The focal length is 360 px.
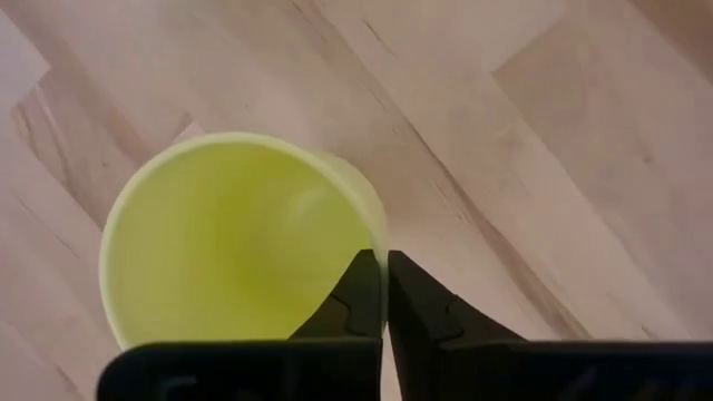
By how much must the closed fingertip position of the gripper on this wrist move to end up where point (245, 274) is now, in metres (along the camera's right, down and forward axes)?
(-0.056, 0.011, 0.042)

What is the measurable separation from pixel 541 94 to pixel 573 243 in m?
0.080

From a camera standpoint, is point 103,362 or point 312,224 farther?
point 103,362

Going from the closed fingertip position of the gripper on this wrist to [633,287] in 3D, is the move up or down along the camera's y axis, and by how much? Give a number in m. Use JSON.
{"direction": "down", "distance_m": 0.027}

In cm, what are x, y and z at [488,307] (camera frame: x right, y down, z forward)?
(7.5, 5.9, 20.1)

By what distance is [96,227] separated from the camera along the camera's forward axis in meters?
0.220

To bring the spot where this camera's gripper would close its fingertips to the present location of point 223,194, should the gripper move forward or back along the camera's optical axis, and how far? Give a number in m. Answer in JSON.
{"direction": "forward", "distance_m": 0.027}

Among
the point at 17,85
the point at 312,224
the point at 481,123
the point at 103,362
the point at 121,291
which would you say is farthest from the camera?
the point at 103,362

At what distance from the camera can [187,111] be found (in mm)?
204

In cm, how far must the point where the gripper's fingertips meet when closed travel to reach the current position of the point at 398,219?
9.2

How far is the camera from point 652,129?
0.590ft

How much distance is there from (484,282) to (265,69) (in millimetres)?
167

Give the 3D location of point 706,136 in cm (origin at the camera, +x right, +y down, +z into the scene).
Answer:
(17.5, -3.3, 17.8)

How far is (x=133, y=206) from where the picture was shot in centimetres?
10.2

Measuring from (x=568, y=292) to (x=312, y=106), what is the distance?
6.79 inches

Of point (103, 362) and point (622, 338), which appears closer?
point (622, 338)

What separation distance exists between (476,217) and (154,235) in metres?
0.153

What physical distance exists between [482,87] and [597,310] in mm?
136

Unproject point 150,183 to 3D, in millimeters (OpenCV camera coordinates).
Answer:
(-58, -6, 103)

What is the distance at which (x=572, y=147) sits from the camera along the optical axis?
185 millimetres

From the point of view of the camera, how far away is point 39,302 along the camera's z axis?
0.232 meters

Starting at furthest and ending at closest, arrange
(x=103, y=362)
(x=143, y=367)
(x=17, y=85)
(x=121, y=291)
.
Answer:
(x=103, y=362) > (x=17, y=85) > (x=121, y=291) > (x=143, y=367)

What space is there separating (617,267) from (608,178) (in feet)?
0.158

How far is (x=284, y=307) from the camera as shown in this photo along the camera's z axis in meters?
0.153

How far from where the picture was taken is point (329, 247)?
6.51 inches

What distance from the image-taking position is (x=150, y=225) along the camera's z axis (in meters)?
0.111

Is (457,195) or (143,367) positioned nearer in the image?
(143,367)
